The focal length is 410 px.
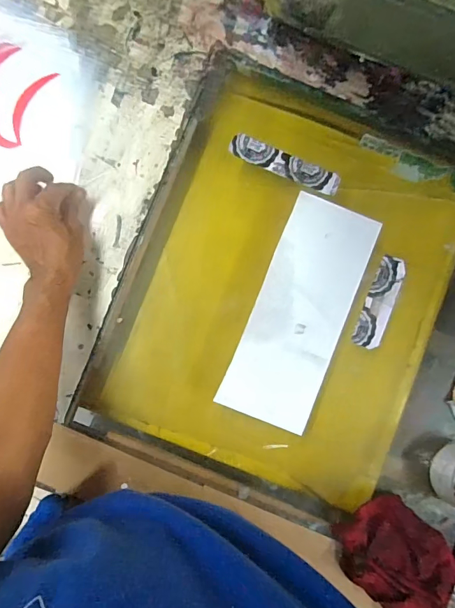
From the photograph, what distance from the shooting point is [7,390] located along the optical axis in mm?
365

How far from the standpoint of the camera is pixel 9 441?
0.341m

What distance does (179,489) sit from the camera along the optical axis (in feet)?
1.658

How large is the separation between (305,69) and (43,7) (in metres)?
0.346

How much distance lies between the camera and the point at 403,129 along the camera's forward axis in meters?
0.607

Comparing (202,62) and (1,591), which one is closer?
(1,591)

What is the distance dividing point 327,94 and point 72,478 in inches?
23.65

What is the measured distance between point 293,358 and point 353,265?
143 millimetres

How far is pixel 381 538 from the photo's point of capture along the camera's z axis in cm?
50.4

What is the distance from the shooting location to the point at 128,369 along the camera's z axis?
56.2cm

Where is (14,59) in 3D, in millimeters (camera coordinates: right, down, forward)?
(-270, -306, 537)

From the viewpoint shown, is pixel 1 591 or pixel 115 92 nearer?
pixel 1 591

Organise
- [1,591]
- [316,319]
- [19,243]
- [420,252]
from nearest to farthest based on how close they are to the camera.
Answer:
[1,591] < [19,243] < [316,319] < [420,252]

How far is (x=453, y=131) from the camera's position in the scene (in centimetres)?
59.6

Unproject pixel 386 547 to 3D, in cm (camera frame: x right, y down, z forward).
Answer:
(19.6, 30.2, 50.2)

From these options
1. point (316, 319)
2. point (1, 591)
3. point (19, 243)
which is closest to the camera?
point (1, 591)

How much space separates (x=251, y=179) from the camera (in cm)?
61.8

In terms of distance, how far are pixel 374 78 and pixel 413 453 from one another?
1.638 ft

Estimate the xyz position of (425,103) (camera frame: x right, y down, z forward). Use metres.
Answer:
(0.256, -0.257, 0.594)

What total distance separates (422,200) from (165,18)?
1.400ft

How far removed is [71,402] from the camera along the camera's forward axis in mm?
507

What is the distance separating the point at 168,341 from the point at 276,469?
0.234m

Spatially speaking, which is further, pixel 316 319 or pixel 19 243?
pixel 316 319
